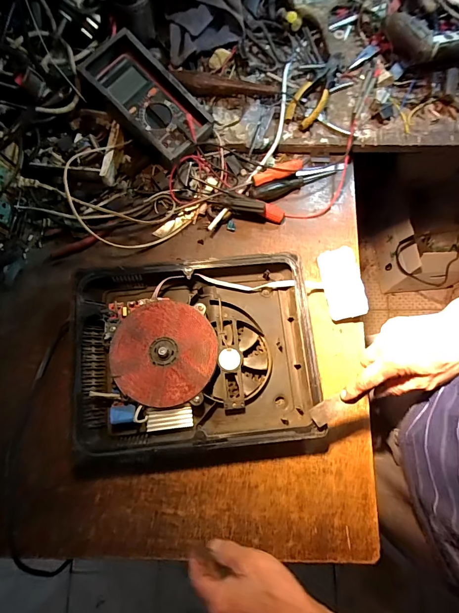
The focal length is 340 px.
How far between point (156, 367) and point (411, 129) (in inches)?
22.70

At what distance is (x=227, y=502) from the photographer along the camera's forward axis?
1.526 ft

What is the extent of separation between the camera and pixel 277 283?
1.681 feet

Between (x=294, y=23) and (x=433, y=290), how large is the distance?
3.470ft

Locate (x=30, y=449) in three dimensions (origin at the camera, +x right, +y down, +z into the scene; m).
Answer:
(-0.275, 0.198, 0.467)

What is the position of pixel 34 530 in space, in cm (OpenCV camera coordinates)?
(-25.2, 28.9, 43.7)

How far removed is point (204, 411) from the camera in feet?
1.608

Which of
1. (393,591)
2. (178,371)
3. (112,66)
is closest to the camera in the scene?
(178,371)

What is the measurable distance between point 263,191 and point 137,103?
243 millimetres

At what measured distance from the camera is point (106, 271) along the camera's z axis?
491 millimetres

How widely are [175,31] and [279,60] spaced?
0.190 metres

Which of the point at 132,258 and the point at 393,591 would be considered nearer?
the point at 132,258

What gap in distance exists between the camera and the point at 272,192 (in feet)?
1.845

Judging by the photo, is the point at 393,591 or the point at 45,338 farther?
the point at 393,591

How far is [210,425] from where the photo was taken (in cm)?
48.1

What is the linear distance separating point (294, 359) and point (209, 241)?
9.21 inches

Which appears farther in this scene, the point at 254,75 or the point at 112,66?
the point at 254,75

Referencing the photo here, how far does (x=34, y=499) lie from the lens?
0.447 metres

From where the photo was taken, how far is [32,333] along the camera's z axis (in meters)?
0.506

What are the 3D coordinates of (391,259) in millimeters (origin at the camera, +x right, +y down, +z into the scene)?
(584, -168, 1215)

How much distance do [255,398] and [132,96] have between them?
50.6 centimetres

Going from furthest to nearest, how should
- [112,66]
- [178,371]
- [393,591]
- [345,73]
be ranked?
[393,591] → [345,73] → [112,66] → [178,371]

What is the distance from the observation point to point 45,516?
17.50 inches
